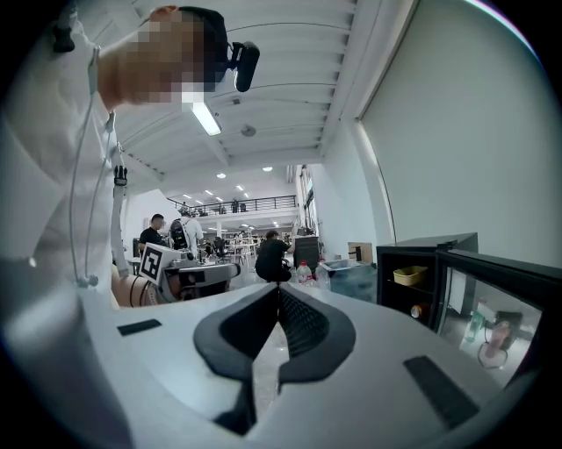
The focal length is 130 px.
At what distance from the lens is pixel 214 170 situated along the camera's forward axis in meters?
2.557

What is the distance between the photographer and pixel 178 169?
100.47 inches

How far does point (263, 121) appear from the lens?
1.734m

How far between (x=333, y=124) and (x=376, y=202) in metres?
1.343

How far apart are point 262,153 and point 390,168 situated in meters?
2.263

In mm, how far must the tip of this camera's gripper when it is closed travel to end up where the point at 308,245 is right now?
2583

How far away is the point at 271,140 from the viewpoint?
2205 millimetres

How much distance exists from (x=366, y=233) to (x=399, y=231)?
35.5 centimetres

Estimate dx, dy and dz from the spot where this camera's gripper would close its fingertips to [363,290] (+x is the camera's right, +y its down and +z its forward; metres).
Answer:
(0.813, 0.638, 0.997)

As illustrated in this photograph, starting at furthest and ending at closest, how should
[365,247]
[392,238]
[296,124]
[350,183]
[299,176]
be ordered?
[299,176]
[296,124]
[350,183]
[365,247]
[392,238]

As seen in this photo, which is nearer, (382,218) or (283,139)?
(382,218)

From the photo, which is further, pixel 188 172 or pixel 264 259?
pixel 188 172

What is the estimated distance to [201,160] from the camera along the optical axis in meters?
2.460

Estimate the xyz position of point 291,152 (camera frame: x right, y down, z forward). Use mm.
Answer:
(193, -1401, 2510)

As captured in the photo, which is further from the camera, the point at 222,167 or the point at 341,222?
the point at 222,167

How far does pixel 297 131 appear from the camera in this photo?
78.86 inches

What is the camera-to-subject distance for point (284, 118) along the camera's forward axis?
1.716m

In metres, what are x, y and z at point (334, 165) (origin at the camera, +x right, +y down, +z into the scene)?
(0.883, -0.940, 2.051)

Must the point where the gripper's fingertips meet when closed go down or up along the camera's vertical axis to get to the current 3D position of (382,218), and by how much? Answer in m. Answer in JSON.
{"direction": "up", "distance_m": 0.077}

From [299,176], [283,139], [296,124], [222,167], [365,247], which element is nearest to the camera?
[365,247]

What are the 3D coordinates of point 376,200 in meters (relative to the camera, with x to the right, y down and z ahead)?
(1.015, -0.222, 1.239)

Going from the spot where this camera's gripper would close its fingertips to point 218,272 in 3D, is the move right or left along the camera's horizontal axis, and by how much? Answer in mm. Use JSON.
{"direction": "left", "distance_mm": 96}

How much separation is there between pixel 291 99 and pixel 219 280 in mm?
2087

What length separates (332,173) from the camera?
218.1cm

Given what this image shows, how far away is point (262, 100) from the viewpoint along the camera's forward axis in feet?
4.435

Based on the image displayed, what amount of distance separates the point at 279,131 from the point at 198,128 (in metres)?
1.304

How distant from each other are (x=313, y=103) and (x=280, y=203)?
3.618 m
